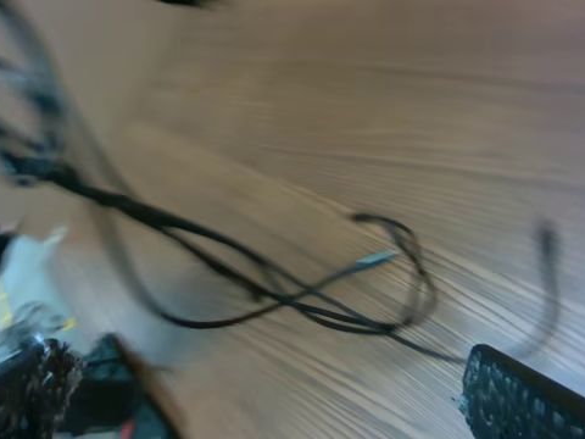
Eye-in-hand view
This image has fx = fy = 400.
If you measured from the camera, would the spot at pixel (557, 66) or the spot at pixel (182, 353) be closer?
the spot at pixel (557, 66)
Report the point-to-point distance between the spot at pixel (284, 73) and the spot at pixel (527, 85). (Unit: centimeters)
38.7cm
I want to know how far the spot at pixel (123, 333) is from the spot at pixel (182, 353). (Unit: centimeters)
15.6cm
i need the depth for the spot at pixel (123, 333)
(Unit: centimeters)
66.1cm
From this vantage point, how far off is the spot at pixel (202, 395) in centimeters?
52.0cm
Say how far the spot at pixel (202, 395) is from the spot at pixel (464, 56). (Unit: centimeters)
55.6cm
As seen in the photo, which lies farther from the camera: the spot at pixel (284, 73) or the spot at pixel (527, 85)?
the spot at pixel (284, 73)
